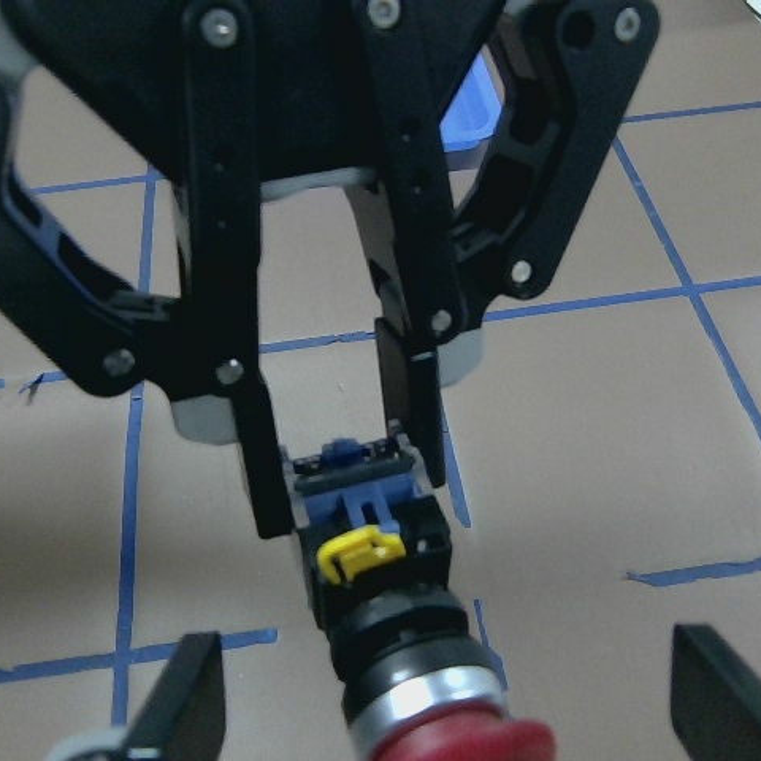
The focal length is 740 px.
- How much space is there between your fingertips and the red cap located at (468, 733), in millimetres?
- ~18 millimetres.
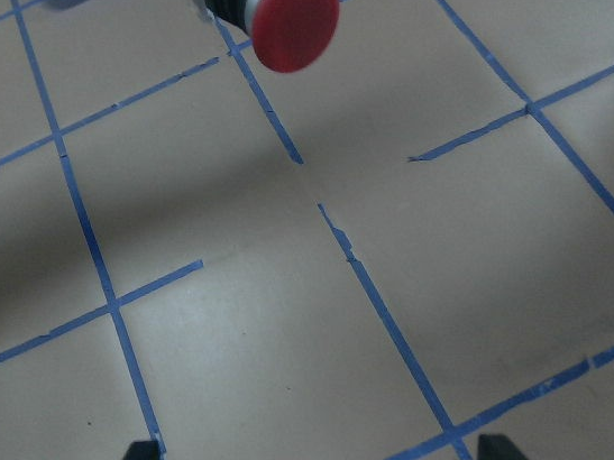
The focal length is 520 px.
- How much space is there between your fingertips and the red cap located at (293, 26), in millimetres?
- ~192 millimetres.
